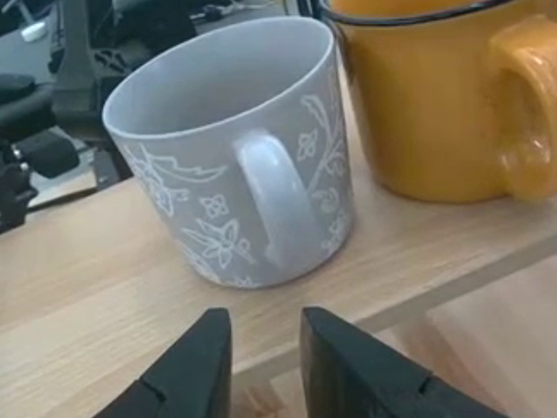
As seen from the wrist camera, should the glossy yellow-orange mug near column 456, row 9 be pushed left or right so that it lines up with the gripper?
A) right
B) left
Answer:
B) left
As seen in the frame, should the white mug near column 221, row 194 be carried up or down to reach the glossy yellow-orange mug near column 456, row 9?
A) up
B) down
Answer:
A) up
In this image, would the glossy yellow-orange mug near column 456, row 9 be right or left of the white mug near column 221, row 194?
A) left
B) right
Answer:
B) right
